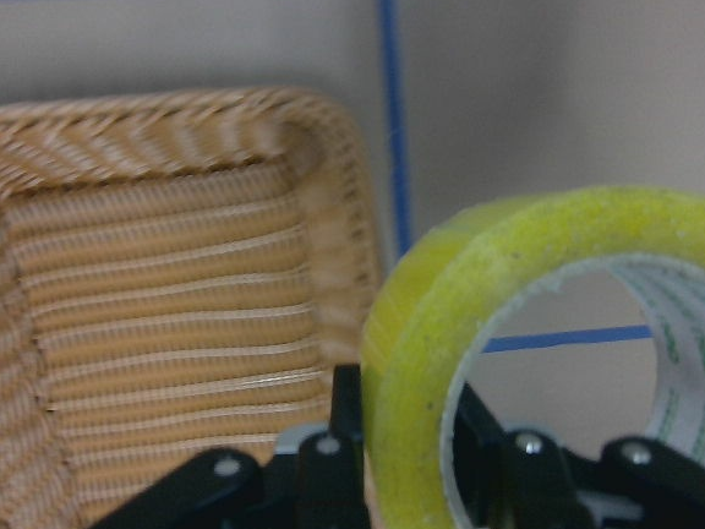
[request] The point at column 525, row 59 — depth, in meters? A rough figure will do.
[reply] The camera is 0.35 m from the point at column 525, row 59.
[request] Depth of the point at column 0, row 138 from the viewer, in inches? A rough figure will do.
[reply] It's roughly 12 in from the lens.
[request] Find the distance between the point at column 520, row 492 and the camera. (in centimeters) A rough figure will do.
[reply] Close to 9 cm.
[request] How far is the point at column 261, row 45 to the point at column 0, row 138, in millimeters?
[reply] Close to 151 mm.
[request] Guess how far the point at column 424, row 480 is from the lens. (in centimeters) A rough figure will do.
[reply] About 12 cm from the camera.
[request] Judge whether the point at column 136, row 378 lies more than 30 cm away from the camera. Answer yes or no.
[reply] Yes
